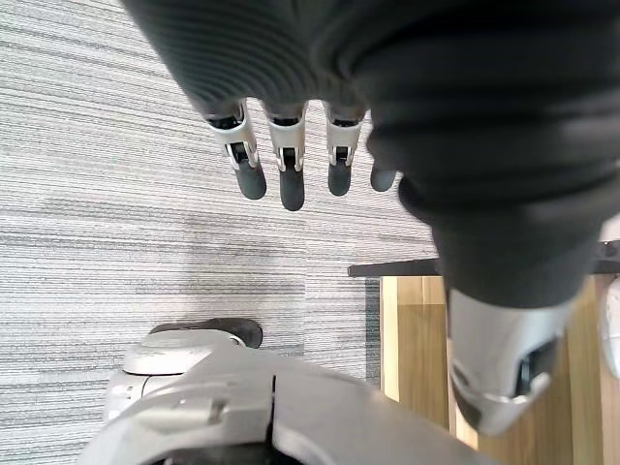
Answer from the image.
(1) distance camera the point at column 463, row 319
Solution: 62 millimeters
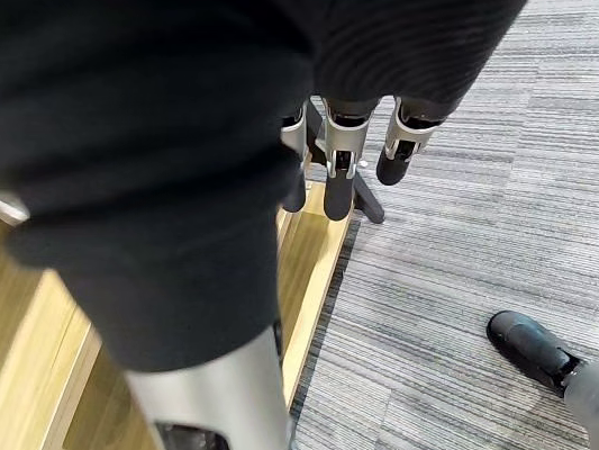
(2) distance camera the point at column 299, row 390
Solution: 590 millimeters
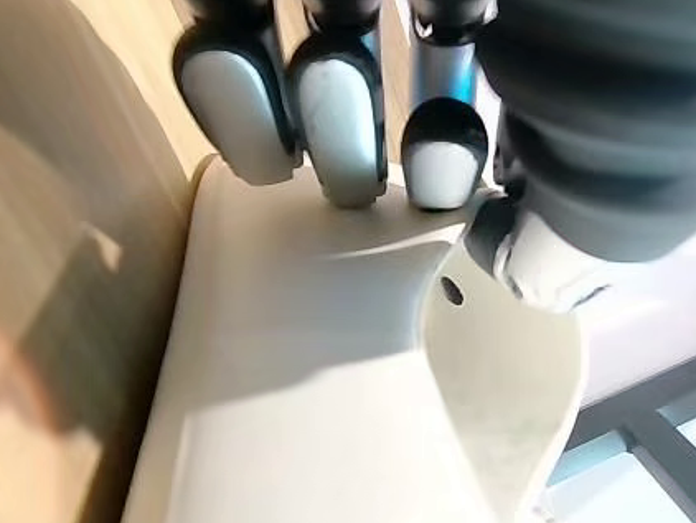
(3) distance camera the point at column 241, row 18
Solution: 73 millimeters
